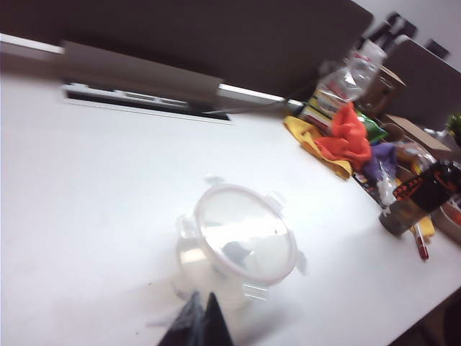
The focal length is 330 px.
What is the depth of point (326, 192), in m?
0.802
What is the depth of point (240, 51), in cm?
80.2
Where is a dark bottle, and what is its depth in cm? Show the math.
Location: (425, 192)
Opposite edges: (410, 179), (432, 210)
Size in pixels = √((432 − 410)² + (210 − 179)²) = 38 px
Real size ≈ 8.7 cm
Depth = focal length × real size ÷ size in pixels = 330 × 8.7 ÷ 38 = 75.6 cm
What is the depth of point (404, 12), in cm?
237.2
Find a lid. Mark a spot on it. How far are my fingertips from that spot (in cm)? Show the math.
Where the fingertips would meet: pixel (204, 305), depth ≈ 9.5 cm
Lid: pixel (247, 236), depth ≈ 46.4 cm
Ahead = object depth − fingertip depth = 46.4 − 9.5 = 36.9 cm
Right of the fingertips ≈ 2.5 cm
Down from the fingertips ≈ 5.0 cm
Straight-line distance = √(ahead² + right² + down²) = √(36.9² + 2.5² + 5.0²) = 37.3 cm
